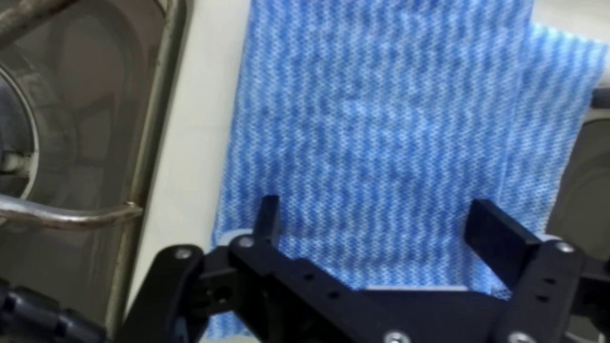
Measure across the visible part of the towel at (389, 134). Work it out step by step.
Real span ≈ 14.7 cm
Opposite edges: (234, 108), (565, 164)
Span in pixels = √((565 - 234)² + (164 - 108)²) = 336 px
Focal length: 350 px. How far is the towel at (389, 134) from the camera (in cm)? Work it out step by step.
Distance from the camera = focal length · real span / span in pixels = 350 · 14.7 / 336 = 15.3 cm
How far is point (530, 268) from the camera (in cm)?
9.6
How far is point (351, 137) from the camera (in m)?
0.151
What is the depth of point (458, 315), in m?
0.086
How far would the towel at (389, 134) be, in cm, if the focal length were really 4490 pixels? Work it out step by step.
Distance from the camera = focal length · real span / span in pixels = 4490 · 14.7 / 336 = 196.4 cm
